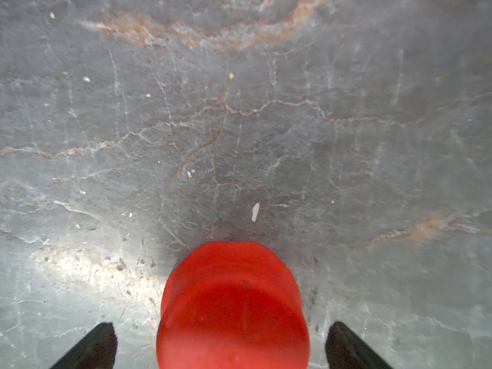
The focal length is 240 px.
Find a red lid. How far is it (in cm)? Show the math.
Location: (232, 343)
Opposite edges: (159, 328), (307, 328)
Span in pixels = 307 - 159 = 148 px
Actual span ~ 6.1 cm
Depth = focal length * actual span / span in pixels = 240 * 6.1 / 148 = 9.9 cm
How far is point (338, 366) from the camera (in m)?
0.090
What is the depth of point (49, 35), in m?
0.109
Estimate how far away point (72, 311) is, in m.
0.131
